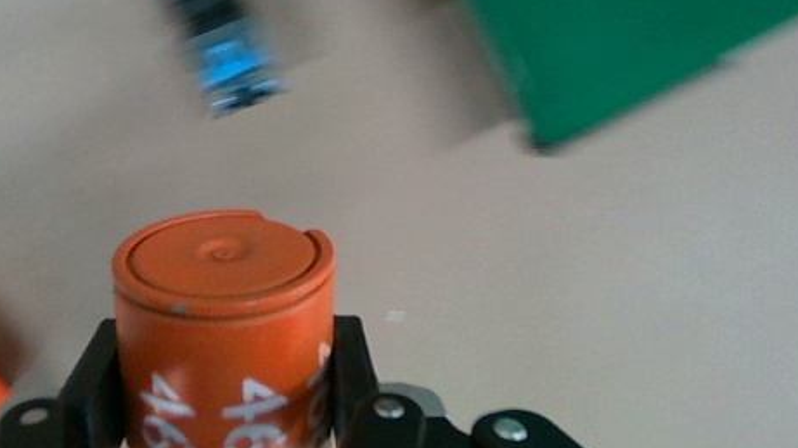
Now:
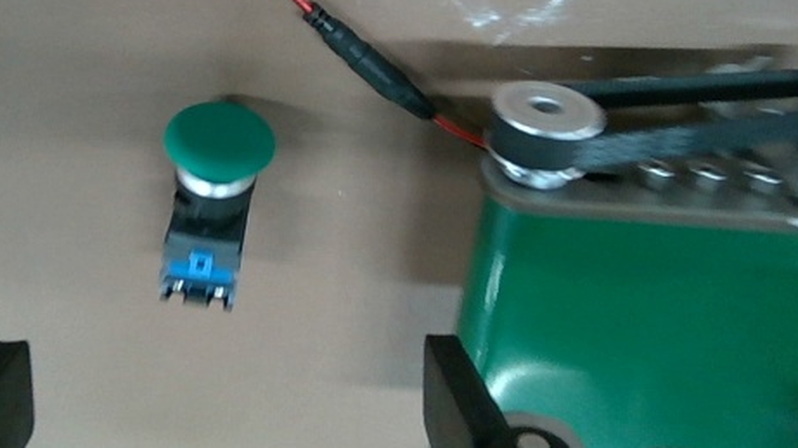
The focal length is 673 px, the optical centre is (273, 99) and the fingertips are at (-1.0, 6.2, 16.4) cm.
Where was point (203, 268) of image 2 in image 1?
[235, 59]
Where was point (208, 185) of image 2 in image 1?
out of view
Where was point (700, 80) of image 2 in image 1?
out of view
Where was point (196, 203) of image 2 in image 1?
[191, 0]
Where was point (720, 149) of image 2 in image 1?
out of view
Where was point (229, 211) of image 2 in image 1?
out of view
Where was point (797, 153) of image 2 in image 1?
out of view
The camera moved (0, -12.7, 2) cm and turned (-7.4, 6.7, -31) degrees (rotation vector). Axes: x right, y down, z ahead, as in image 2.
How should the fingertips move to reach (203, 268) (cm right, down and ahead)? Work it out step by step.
Match in image 1: (235, 59)
Lens distortion: small
With the camera's turn undone = (235, 59) rotated by (7.4, -6.7, 31) degrees = (208, -62)
Parallax in y = -62 - 268 = -330 px
Pixels from centre = -62 - 99 = -161 px
Depth = (focal length * move down - pixels from centre * move ahead) / parallax = (673 * (-12.7) - (-161) * 2) / (-330) = (-8547.1 - (-322)) / (-330) = -8225.1 / (-330) = 24.9 cm
Right of the camera = (x - centre x) * depth / focal length = (203 - 273) * 24.9 / 673 = -2.6 cm
Down from the camera = (y - centre y) * depth / focal length = (268 - 99) * 24.9 / 673 = 6.3 cm
Offset = (right, down, depth) - fingertips = (-2.6, 6.3, 24.9) - (-1.0, 6.2, 16.4) = (-1.6, 0.1, 8.5) cm
Between the fingers? no
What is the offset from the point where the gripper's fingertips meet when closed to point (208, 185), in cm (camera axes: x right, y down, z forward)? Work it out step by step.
Match in image 1: out of view, so can't triangulate
Depth by eye: about 22.8 cm
Right of the camera = (x - centre x) * depth / focal length = (208 - 273) * 22.8 / 673 = -2.2 cm
Down from the camera = (y - centre y) * depth / focal length = (185 - 99) * 22.8 / 673 = 2.9 cm
Offset = (right, down, depth) - fingertips = (-2.2, 2.9, 22.8) - (-1.0, 6.2, 16.4) = (-1.2, -3.3, 6.4) cm
Between the fingers? no
